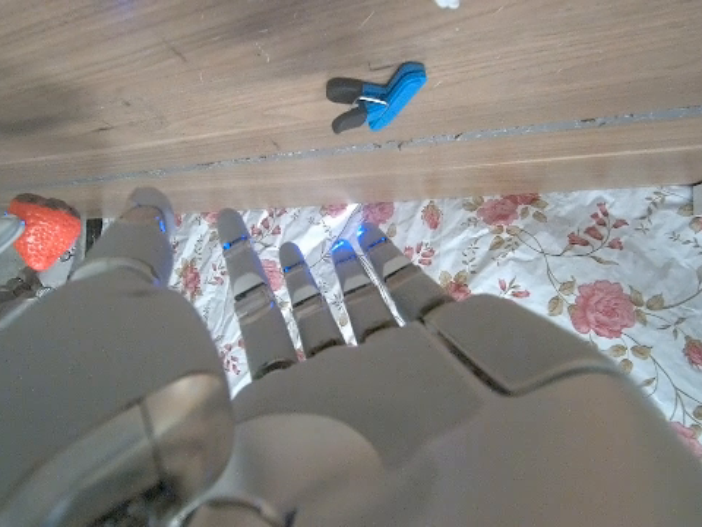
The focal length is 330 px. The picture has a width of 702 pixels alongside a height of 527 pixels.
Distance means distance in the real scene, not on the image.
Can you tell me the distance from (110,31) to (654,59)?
1.172 ft

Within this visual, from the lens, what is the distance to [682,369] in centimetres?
49.6

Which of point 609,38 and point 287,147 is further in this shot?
point 287,147

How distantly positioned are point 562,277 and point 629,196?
16.0 cm

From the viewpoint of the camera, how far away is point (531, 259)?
0.556m

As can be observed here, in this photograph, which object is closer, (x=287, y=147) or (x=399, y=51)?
(x=399, y=51)

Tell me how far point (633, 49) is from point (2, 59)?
42.9 centimetres

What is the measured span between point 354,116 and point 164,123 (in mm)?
196

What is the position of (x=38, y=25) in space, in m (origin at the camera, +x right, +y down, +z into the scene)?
(-0.192, -0.134, 0.185)

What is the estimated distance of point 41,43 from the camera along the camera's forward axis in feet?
0.649

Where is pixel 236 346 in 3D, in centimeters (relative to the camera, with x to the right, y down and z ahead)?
(-25.3, 16.6, 68.8)

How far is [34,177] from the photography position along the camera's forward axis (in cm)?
46.6

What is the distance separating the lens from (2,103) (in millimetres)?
263

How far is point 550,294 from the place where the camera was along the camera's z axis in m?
0.539

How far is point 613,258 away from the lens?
1.772 ft

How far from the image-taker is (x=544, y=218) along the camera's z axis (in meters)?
0.568

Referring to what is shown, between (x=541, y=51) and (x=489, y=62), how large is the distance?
3.1 cm

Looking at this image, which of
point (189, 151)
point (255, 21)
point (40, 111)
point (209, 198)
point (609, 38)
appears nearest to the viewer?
point (255, 21)

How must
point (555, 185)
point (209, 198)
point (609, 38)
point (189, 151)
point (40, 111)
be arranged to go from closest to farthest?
point (609, 38), point (40, 111), point (189, 151), point (555, 185), point (209, 198)

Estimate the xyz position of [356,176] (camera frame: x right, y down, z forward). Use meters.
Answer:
(0.004, -0.115, 0.479)

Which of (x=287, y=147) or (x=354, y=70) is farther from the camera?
(x=287, y=147)

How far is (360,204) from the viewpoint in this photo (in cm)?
64.4

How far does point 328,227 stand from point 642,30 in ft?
1.626
